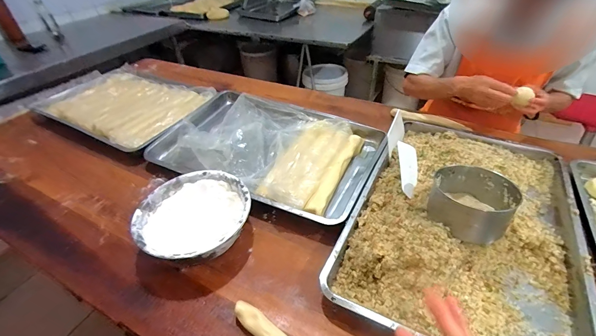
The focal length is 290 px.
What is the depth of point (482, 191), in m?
0.512
